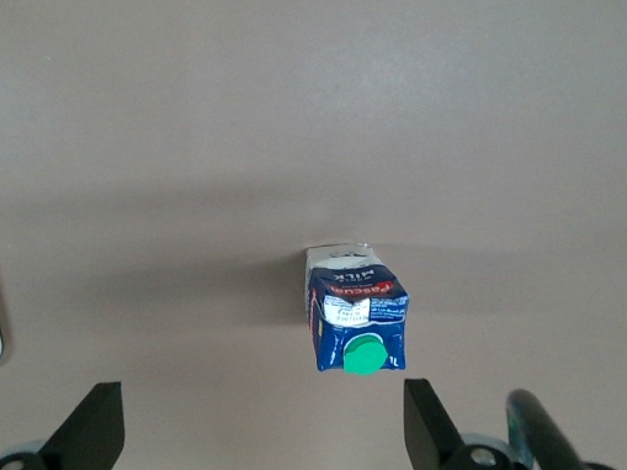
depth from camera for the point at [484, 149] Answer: About 54.1 cm from the camera.
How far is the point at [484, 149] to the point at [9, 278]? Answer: Roughly 58.0 cm.
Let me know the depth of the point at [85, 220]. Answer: About 54.7 cm from the camera.
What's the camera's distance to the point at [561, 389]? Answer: 61.2 cm or so.
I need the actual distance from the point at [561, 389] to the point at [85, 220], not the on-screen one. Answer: Looks like 61.6 cm.
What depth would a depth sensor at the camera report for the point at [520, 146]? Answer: 54.1 cm, roughly.
